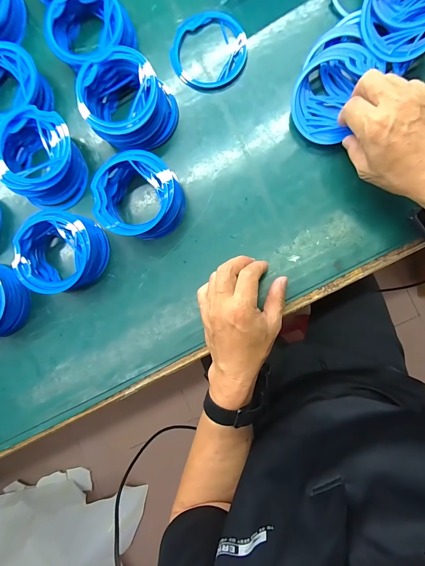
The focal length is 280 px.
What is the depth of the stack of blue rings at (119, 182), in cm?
34.8
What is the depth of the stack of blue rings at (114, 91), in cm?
34.1
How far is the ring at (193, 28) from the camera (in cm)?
35.6
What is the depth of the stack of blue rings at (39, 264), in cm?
35.5
